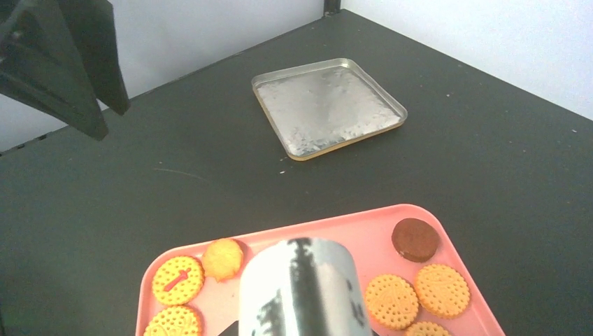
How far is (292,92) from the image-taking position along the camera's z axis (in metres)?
0.481

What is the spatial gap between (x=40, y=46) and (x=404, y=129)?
398mm

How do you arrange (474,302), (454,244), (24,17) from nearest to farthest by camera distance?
1. (24,17)
2. (474,302)
3. (454,244)

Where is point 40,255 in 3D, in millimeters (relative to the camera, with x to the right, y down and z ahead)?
(-269, 92, 318)

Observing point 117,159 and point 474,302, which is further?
point 117,159

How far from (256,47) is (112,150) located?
1.064 ft

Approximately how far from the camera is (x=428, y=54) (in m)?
0.558

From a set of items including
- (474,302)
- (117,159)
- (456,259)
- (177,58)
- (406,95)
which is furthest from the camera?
(177,58)

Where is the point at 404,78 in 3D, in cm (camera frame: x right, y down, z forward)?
(18.8, -15.2, 50.8)

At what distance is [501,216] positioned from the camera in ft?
1.102

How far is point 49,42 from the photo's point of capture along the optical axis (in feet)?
0.574

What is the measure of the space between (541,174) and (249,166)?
365 millimetres

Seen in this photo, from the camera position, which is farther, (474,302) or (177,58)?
(177,58)

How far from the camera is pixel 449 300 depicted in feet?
0.882

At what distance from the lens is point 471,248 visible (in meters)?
0.313

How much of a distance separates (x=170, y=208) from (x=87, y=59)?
0.182 m

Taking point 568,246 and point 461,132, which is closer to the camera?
point 568,246

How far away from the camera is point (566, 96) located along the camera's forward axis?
46.1cm

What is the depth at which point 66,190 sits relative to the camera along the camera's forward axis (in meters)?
0.374

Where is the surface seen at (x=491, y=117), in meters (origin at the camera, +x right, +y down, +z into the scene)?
(0.292, -0.076, 0.442)

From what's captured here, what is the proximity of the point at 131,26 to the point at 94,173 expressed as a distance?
0.830 feet

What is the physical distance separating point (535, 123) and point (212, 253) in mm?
472

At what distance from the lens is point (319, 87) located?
487 millimetres
